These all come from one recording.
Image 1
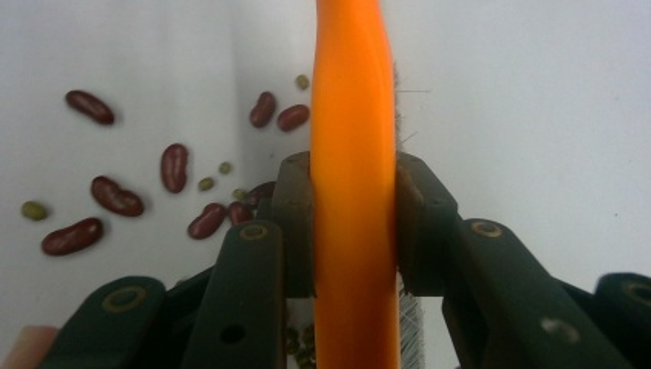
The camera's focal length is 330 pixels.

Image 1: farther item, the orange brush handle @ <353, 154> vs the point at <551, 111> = point at <551, 111>
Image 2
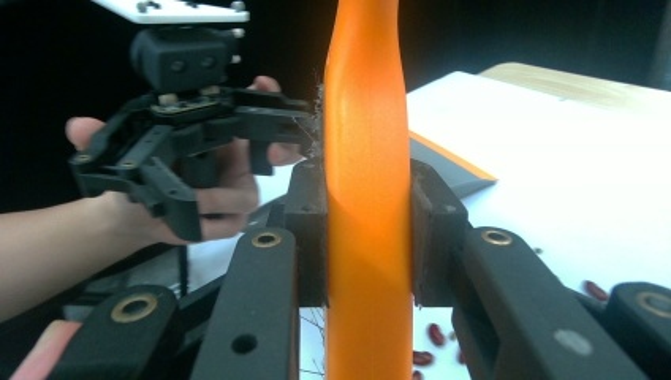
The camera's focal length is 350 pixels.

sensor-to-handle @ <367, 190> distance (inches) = 3.2
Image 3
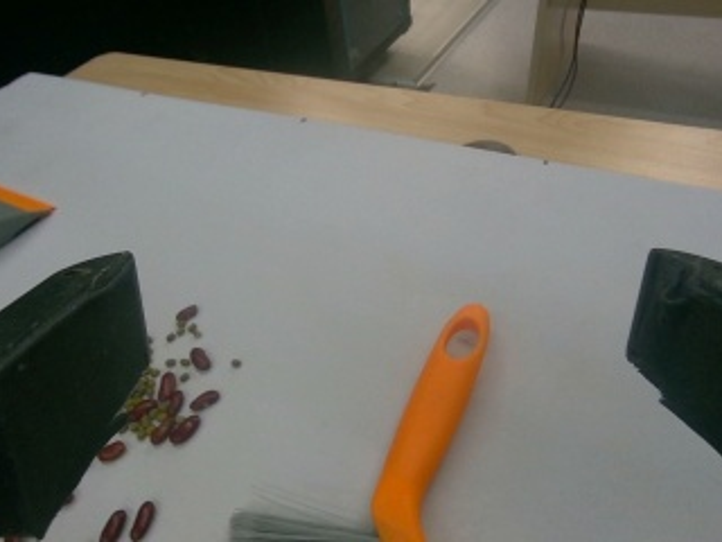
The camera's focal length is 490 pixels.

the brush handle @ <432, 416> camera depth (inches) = 8.3
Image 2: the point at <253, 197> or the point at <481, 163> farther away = point at <481, 163>
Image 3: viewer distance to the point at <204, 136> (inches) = 16.7
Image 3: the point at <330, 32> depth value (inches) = 58.3
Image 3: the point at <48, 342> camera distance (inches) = 2.5
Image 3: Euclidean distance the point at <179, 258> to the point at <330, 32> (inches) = 53.6
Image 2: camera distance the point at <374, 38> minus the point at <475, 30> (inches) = -50.1
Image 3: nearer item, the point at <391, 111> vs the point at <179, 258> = point at <179, 258>
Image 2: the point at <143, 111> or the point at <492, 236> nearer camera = point at <492, 236>
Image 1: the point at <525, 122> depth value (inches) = 7.1
